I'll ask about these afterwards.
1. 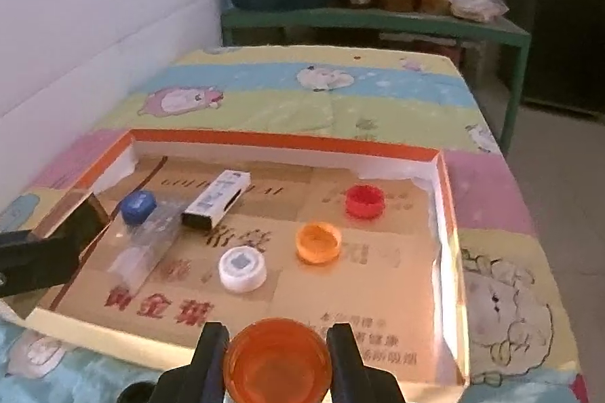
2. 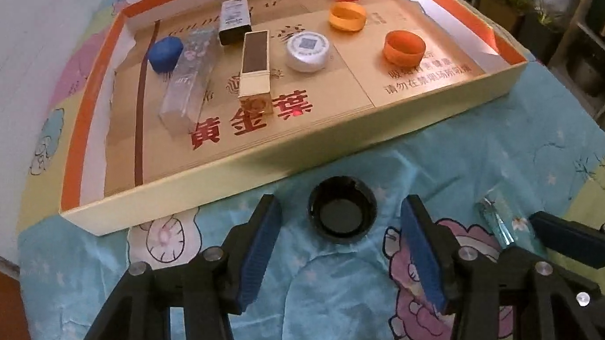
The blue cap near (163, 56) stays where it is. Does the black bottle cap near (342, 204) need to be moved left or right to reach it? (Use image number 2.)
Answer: left
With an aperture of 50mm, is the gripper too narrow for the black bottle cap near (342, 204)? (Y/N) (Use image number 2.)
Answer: N
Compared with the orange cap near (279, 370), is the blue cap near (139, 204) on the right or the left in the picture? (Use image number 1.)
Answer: left
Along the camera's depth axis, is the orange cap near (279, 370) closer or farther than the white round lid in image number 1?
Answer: closer
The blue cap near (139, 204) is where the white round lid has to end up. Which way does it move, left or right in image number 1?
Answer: left
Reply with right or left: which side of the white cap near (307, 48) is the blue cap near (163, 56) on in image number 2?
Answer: left
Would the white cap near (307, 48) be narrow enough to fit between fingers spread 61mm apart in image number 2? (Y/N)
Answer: Y
